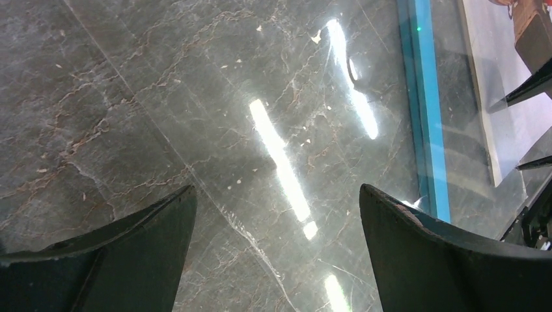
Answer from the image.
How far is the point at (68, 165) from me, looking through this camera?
14.0 cm
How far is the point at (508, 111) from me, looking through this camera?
35.2 cm
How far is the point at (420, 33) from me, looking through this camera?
23.0 cm
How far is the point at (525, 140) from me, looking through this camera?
38.5 cm
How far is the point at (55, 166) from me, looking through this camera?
13.7 cm
